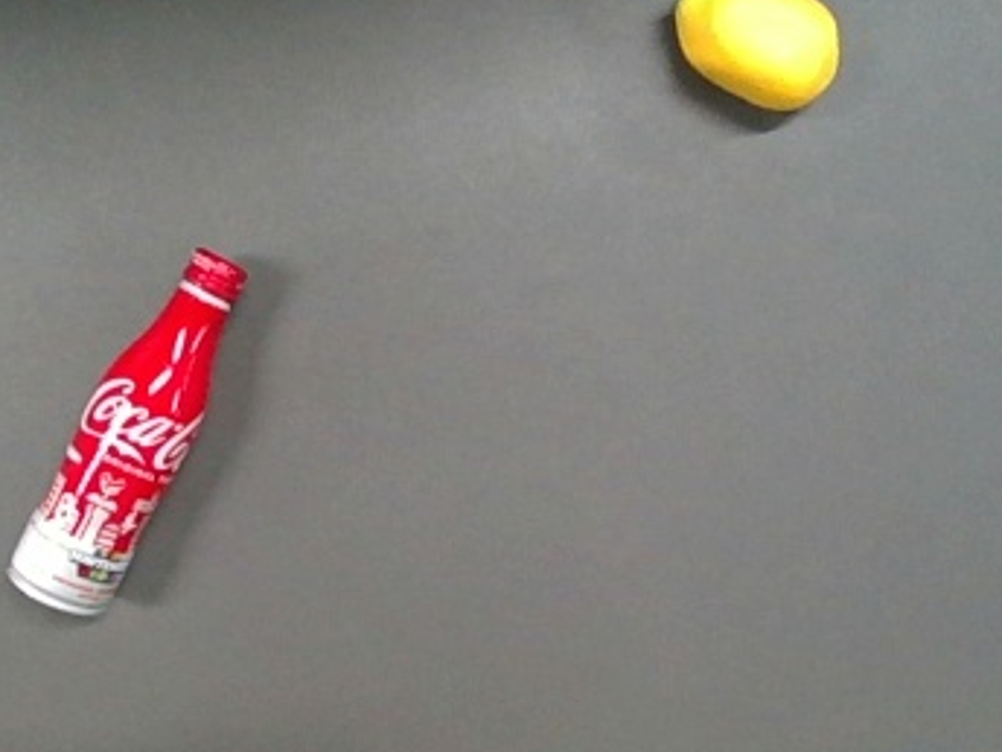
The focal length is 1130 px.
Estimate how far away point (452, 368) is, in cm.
58.6
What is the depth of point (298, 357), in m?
0.584
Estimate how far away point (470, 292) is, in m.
0.581
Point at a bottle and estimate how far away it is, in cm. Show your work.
Position in the image: (135, 429)
Opposite edges: (46, 605), (226, 258)
Size in pixels = sqrt((226 - 46)^2 + (605 - 258)^2) = 391 px
Real size ≈ 19.4 cm
Depth = focal length * real size / size in pixels = 1130 * 19.4 / 391 = 56.1 cm
